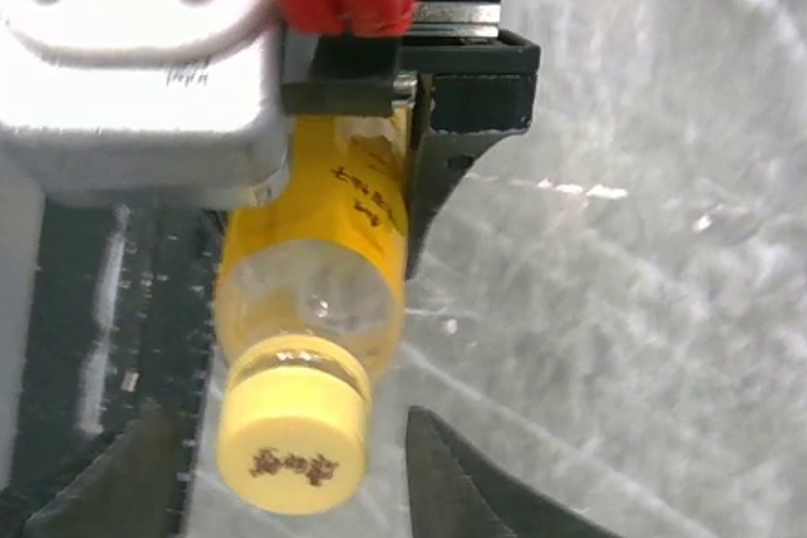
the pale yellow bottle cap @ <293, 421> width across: 0.03 m.
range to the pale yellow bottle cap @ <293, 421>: 0.13 m.
